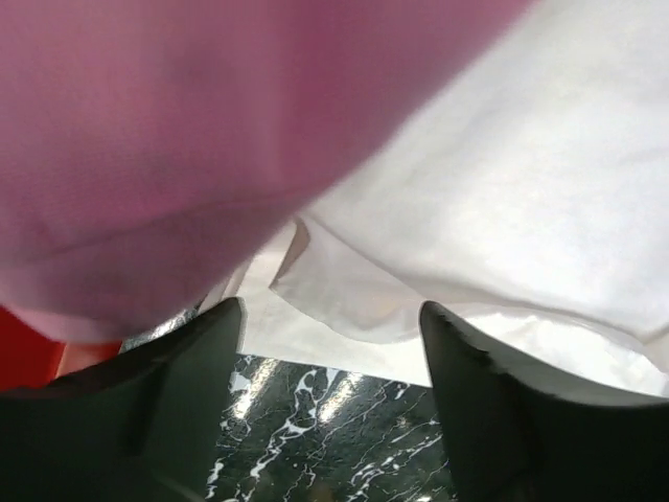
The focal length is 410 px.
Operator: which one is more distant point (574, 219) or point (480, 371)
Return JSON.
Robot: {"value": "point (574, 219)"}
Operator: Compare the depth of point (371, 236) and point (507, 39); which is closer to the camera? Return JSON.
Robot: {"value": "point (507, 39)"}
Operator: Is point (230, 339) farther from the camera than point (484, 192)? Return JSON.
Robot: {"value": false}
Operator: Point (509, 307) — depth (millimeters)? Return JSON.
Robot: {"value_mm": 272}
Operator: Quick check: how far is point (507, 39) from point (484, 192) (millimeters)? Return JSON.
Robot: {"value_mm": 71}
